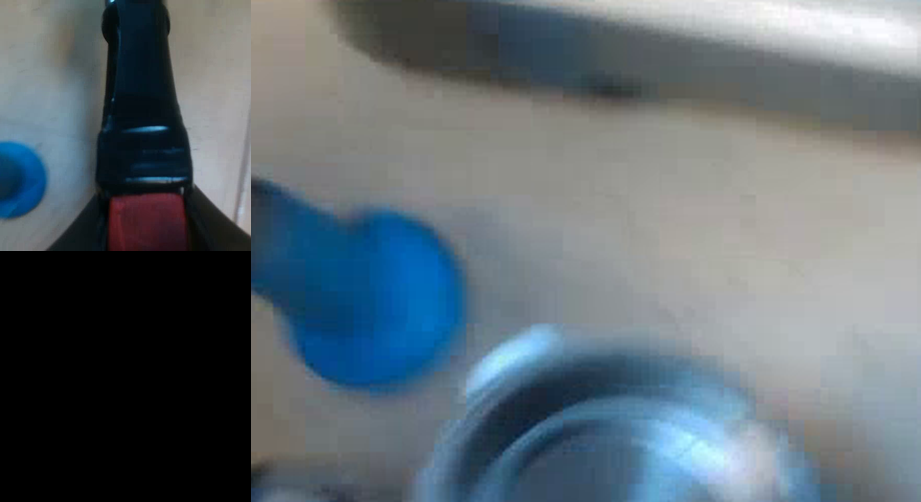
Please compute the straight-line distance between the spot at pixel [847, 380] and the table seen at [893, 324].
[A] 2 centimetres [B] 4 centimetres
A
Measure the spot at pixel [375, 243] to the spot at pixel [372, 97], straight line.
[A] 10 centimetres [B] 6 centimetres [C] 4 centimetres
B
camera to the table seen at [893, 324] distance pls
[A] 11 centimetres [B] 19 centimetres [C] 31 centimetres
C
